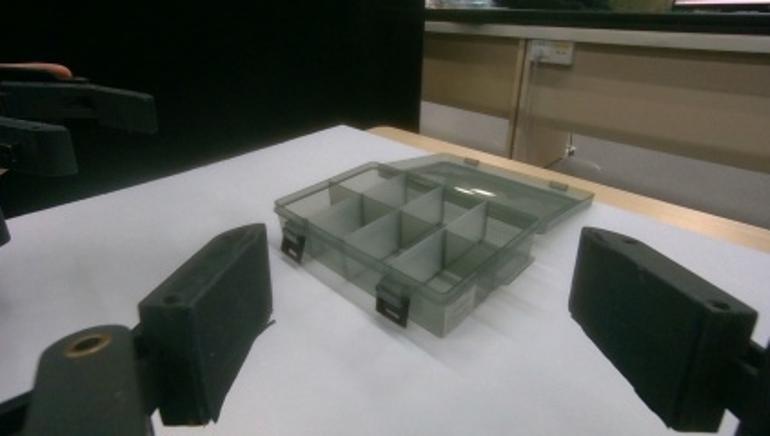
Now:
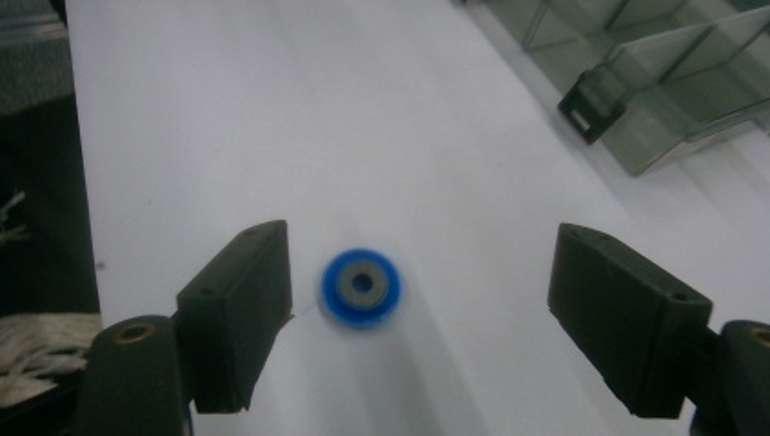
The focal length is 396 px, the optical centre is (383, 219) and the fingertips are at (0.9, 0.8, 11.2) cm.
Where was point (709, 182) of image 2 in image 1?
[496, 320]
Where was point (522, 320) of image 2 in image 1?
out of view
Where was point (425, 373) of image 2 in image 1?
out of view
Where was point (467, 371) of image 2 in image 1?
out of view
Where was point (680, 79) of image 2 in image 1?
[455, 260]
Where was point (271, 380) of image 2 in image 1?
out of view
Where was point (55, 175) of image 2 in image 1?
out of view
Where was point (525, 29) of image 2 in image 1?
[342, 268]
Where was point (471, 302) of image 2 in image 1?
out of view
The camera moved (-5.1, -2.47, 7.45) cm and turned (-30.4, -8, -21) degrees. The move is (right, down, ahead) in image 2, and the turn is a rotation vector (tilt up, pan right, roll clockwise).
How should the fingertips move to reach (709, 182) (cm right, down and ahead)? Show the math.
In image 1: (496, 320)
Lens distortion: small
Corrected for the turn = (496, 320) rotated by (30.4, 8, 21) degrees = (549, 155)
Disparity in x = 549 - 709 = -160 px
Pixels from centre = 549 - 383 = 166 px
Depth = (focal length * move right - pixels from centre * move ahead) / disparity = (396 * (-5.1) - 166 * 7.45) / (-160) = (-2019.6 - 1236.7) / (-160) = -3256.3 / (-160) = 20.4 cm
Right of the camera ~ 17.0 cm
Down from the camera ~ -1.9 cm
From the fingertips = (right, down, depth) - fingertips = (17.0, -1.9, 20.4) - (0.9, 0.8, 11.2) = (16.1, -2.7, 9.2) cm
Is that point where the fingertips would close? no
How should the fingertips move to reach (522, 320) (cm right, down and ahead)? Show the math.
In image 1: out of view, so can't triangulate
Estimated depth ~ 15.3 cm
Right of the camera = (x - centre x) * depth / focal length = (522 - 383) * 15.3 / 396 = 5.4 cm
Down from the camera = (y - centre y) * depth / focal length = (320 - 219) * 15.3 / 396 = 3.9 cm
From the fingertips = (right, down, depth) - fingertips = (5.4, 3.9, 15.3) - (0.9, 0.8, 11.2) = (4.5, 3.1, 4.1) cm
Is that point where the fingertips would close? no
